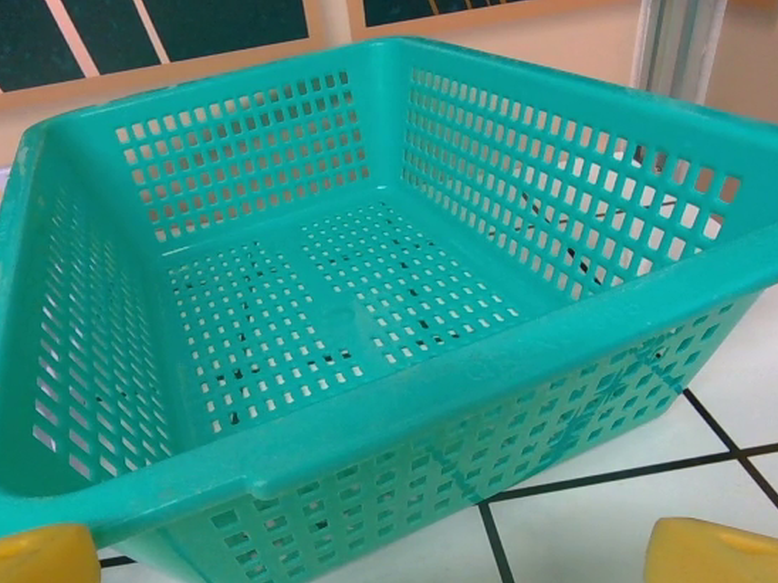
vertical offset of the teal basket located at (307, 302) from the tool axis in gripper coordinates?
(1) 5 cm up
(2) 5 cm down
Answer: (2) 5 cm down
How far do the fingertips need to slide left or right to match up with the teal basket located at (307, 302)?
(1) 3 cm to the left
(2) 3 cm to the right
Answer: (1) 3 cm to the left
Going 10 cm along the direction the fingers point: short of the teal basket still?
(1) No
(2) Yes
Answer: (2) Yes
